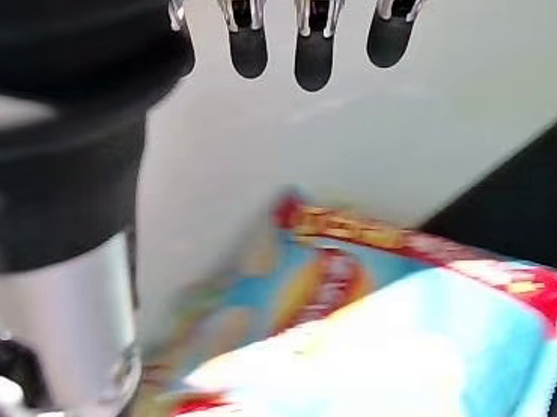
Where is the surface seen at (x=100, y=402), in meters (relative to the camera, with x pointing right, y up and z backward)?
(-0.033, -0.036, -0.088)

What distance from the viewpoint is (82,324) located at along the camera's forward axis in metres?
0.075

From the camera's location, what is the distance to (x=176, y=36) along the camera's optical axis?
0.208 feet

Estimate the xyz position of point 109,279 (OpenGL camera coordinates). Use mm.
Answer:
(-27, -11, -75)

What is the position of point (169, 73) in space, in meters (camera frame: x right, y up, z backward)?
(-0.014, 0.018, -0.061)

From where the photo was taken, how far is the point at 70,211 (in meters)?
0.062

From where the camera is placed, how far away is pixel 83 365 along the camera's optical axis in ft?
0.264

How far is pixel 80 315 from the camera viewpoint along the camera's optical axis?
0.074 metres

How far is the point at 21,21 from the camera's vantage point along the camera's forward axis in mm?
43

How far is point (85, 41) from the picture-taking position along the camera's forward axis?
0.164 feet

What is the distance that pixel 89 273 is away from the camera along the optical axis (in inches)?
2.78

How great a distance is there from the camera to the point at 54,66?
0.161 ft
